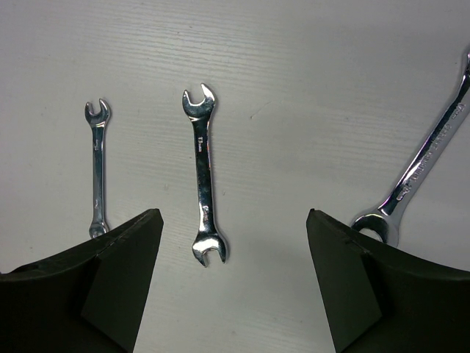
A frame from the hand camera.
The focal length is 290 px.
Query: What's the horizontal direction, as seen in this image, that the medium wrench at (203, 173) should be moved to line up with the gripper? Return JSON.
Result: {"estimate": "right"}
Query: Direction check: does moving the medium wrench at (203, 173) to the small wrench at (97, 165) mean going left or right in the image? Return JSON.
Result: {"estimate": "left"}
Query: Toward which side edge of the image should the larger wrench at (426, 162) be moved to line up with the gripper? Return JSON.
Result: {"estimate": "left"}
Query: would the gripper's fingertips end up short of the medium wrench at (203, 173) after going 20 centimeters forward? Return JSON.
Result: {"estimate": false}
Query: Does 5.9 centimeters of forward motion undershoot the small wrench at (97, 165), in terms of where the gripper's fingertips end up? Return JSON.
Result: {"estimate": true}
